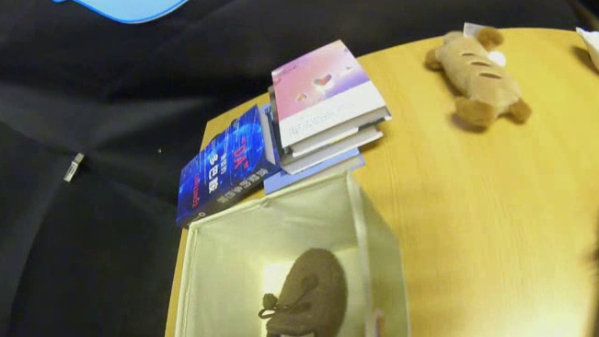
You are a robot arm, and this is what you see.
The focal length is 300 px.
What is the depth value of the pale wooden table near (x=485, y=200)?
Its depth is about 12.8 in.
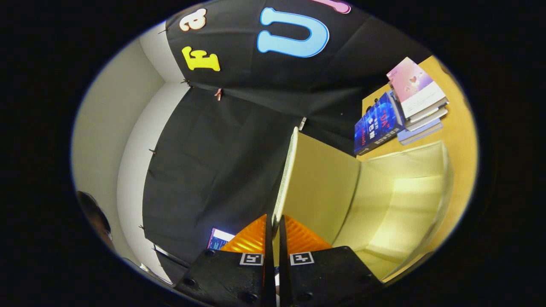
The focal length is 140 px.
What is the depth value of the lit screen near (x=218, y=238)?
Its depth is about 28.1 in.
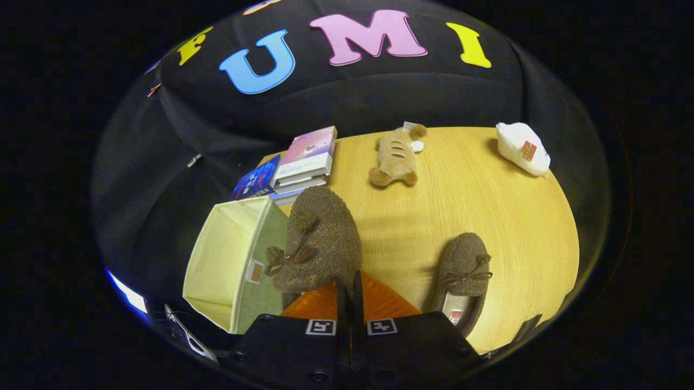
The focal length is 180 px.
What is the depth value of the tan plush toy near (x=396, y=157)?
Its depth is about 15.9 in.
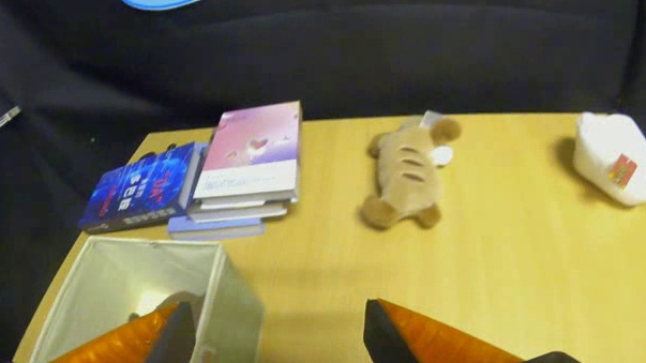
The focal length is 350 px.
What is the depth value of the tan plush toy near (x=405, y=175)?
Its depth is about 19.8 in.
